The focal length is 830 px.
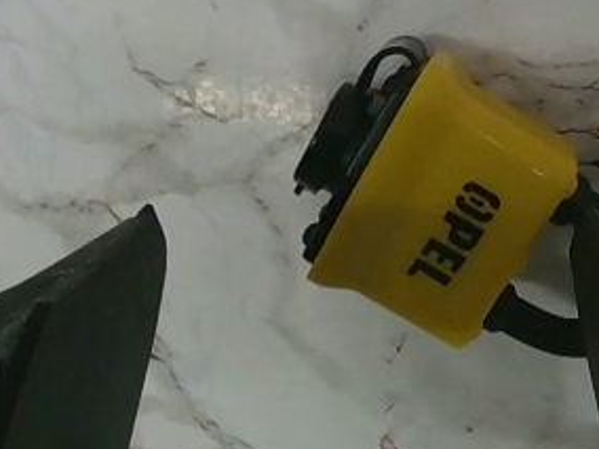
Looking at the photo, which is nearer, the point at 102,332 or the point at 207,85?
the point at 102,332

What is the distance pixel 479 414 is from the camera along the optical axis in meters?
0.194

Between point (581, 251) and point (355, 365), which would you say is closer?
point (581, 251)

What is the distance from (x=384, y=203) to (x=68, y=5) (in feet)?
0.316

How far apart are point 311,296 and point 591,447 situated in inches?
2.85

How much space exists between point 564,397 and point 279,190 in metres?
0.079

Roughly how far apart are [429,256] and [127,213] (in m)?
0.091

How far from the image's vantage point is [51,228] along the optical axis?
0.226m

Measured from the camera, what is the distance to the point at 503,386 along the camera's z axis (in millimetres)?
189

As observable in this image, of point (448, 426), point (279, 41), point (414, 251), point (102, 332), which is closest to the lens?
point (102, 332)

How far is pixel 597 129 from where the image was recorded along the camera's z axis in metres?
0.157

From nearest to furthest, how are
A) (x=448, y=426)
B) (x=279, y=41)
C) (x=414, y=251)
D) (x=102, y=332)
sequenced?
(x=102, y=332)
(x=414, y=251)
(x=279, y=41)
(x=448, y=426)

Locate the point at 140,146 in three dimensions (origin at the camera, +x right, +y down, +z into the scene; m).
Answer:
(-0.038, -0.019, 0.204)

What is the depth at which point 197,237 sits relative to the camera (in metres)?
0.208

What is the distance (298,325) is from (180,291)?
0.106 feet

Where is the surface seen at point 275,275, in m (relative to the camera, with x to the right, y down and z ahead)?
(-0.005, 0.012, 0.202)

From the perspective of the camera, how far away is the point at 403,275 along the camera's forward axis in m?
0.155

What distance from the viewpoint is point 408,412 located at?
0.664 feet

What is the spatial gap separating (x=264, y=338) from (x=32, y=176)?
0.239 ft

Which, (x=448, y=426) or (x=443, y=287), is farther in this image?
(x=448, y=426)

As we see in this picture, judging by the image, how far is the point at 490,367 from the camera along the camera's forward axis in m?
0.188

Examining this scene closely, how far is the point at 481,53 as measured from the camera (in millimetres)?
160

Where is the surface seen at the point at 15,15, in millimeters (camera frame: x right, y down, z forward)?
(-68, -51, 204)
